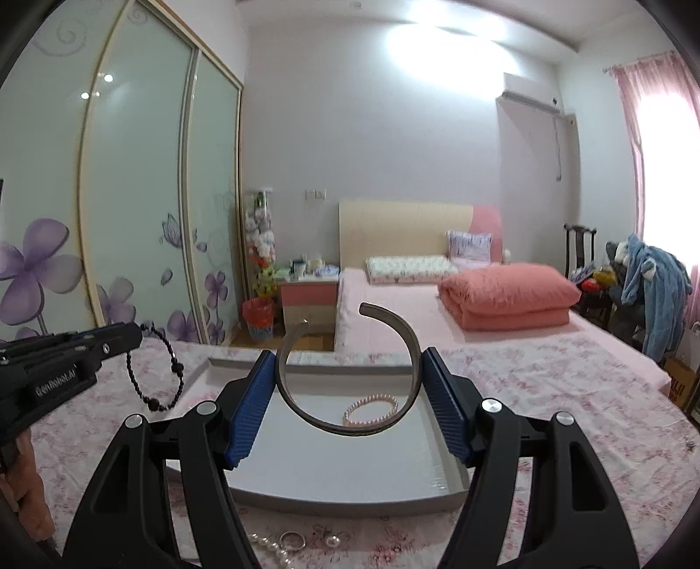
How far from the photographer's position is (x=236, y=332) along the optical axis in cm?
212.6

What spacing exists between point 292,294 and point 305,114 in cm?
157.1

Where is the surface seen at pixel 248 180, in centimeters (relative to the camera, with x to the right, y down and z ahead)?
(-90.0, -92.7, 216.3)

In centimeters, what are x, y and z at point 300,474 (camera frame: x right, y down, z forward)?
(-4.8, 18.5, 21.4)

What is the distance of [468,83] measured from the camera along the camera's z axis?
1900 mm

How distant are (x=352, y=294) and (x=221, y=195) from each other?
4.180ft

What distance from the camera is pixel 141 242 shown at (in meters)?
1.031

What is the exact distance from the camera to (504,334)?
3.603 ft

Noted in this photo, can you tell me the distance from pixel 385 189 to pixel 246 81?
1.744 meters

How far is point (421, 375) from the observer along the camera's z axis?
0.373 ft

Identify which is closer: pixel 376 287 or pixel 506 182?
pixel 376 287

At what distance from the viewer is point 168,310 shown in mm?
1254

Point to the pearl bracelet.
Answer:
(371, 410)

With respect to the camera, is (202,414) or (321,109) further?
(321,109)

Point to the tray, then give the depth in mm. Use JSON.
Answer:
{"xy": [350, 497], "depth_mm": 188}

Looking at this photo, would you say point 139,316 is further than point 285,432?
Yes

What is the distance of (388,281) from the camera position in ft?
6.119

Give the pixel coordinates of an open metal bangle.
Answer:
(346, 372)

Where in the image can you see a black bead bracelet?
(155, 377)

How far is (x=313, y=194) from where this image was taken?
2.207 metres

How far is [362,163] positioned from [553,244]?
218.4 cm
